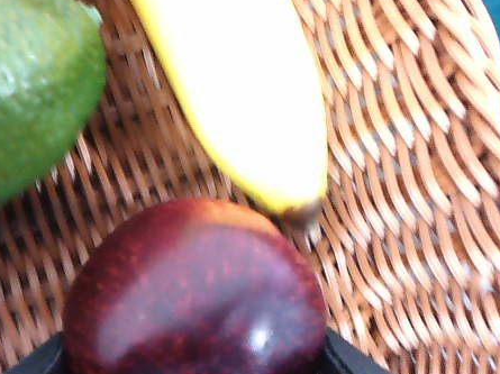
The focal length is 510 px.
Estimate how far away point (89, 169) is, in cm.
16.0
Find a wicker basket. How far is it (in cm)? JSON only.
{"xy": [427, 245], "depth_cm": 14.1}
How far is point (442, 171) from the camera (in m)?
0.131
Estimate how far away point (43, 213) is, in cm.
15.7
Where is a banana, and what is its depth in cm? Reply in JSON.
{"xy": [215, 9], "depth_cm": 12.6}
